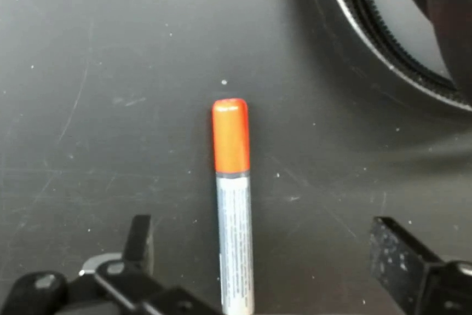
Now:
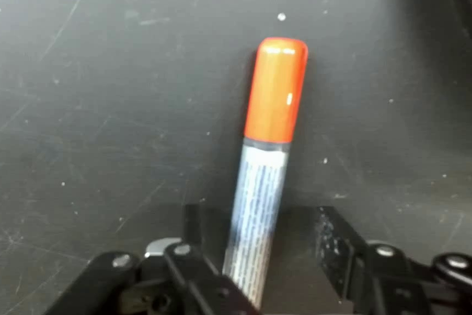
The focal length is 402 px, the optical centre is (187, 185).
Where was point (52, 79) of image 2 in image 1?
[68, 156]
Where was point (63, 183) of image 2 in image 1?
[89, 230]
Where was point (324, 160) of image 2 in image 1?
[277, 175]
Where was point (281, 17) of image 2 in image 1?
[223, 82]
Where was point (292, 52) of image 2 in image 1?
[235, 108]
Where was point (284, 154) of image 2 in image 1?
[246, 178]
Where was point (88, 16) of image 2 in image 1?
[87, 107]
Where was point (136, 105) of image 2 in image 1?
[132, 162]
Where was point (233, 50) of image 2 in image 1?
[195, 111]
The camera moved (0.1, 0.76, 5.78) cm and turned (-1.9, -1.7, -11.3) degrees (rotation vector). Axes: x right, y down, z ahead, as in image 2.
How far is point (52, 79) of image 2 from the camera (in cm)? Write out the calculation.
Match in image 1: (68, 156)
Lens distortion: small
With the camera's turn undone = (68, 156) rotated by (1.9, 1.7, 11.3) degrees = (90, 121)
Disparity in y = 121 − 79 = 42 px
Pixels from centre = 121 − 185 = -64 px
Depth = (focal length × move down − pixels from centre × move ahead) / disparity = (402 × 0.76 − (-64) × 5.78) / 42 = (305.52 − (-369.92)) / 42 = 675.44 / 42 = 16.1 cm
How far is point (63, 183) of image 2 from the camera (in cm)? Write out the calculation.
Match in image 1: (89, 230)
Lens distortion: small
With the camera's turn undone = (89, 230) rotated by (1.9, 1.7, 11.3) degrees = (96, 198)
Disparity in x = 96 − 63 = 33 px
Pixels from centre = 96 − 187 = -91 px
Depth = (focal length × move right − pixels from centre × move ahead) / disparity = (402 × 0.1 − (-91) × 5.78) / 33 = (40.2 − (-525.98)) / 33 = 566.18 / 33 = 17.2 cm
